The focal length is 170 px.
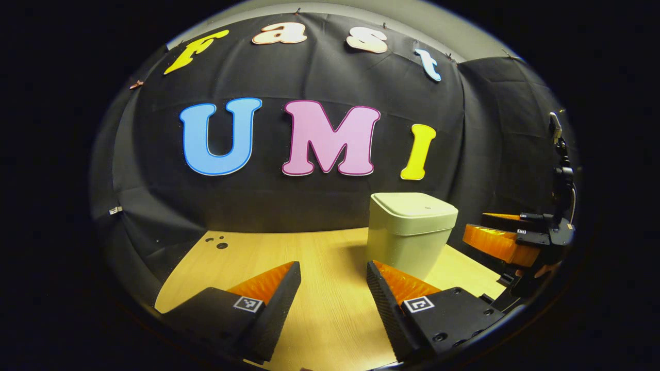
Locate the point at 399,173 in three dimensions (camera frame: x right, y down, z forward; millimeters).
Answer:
(305, -87, 683)

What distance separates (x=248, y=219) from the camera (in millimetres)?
627

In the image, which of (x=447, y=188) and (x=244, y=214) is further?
(x=447, y=188)

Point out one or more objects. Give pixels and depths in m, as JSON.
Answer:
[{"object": "pale cream garbage bin", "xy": [409, 234], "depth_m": 0.299}, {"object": "wooden desktop", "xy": [319, 308], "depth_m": 0.323}, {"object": "black cloth wall", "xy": [319, 196], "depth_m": 0.645}]

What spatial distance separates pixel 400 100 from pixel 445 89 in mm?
400

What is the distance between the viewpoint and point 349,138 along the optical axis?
0.57 m

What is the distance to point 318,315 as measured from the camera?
0.972ft

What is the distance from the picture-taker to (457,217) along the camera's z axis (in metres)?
0.80

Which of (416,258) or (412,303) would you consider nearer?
(412,303)

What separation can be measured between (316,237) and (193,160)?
62.7 cm

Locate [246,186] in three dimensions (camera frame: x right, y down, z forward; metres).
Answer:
(-0.315, -0.019, 0.559)

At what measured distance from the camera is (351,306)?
0.33 meters

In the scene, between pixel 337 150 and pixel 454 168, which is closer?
pixel 337 150

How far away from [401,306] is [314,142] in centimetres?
55.7

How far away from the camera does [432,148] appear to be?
0.68m

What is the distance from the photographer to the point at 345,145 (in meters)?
0.58

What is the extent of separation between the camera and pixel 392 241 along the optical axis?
1.057ft

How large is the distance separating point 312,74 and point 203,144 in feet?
1.59
